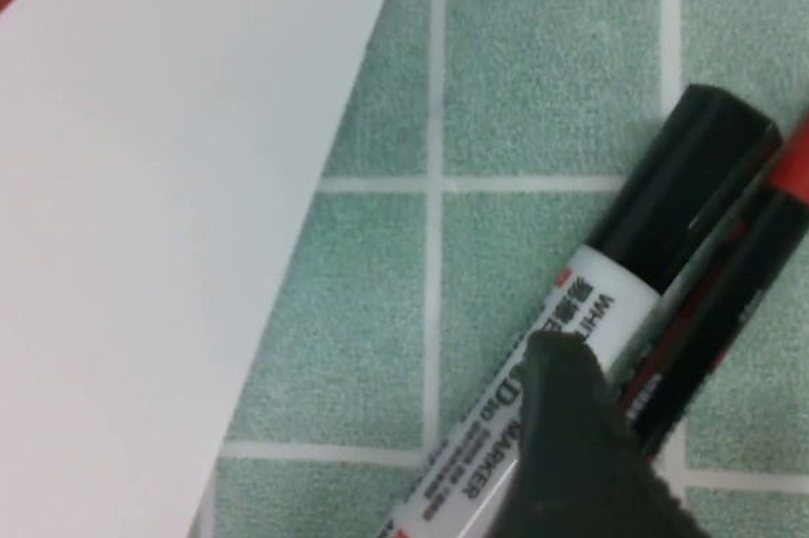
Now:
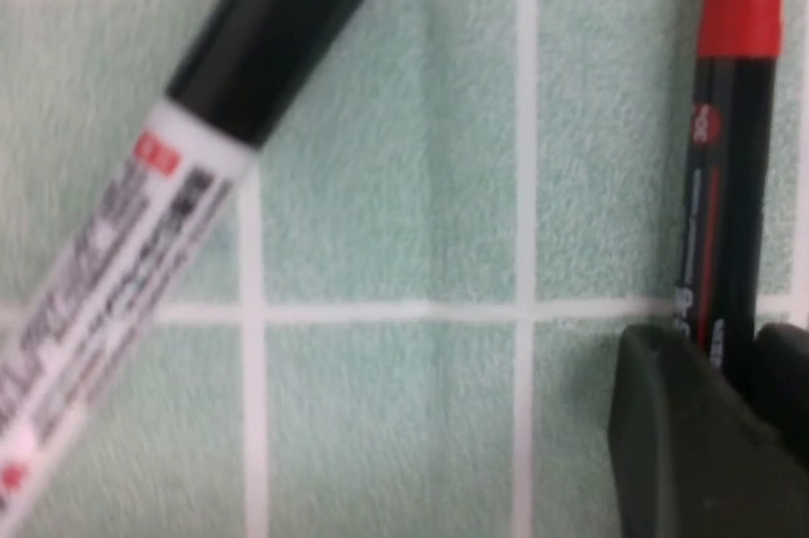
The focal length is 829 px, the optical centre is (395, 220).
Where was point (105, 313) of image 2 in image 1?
hidden
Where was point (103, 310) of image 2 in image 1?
hidden
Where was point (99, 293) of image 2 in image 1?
hidden
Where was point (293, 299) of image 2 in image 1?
[713, 460]
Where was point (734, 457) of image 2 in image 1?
on the gripper
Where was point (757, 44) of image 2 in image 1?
out of view
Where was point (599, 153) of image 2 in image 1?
out of view
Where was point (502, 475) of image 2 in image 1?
out of view
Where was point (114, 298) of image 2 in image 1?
hidden
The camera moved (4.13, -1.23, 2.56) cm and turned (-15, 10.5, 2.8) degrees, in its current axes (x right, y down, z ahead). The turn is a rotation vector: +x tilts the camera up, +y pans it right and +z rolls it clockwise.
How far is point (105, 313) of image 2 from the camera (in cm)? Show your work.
In image 1: hidden, so can't triangulate
Estimated depth ≈ 10.9 cm
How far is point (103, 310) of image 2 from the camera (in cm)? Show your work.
In image 1: hidden, so can't triangulate
Estimated depth ≈ 10.9 cm
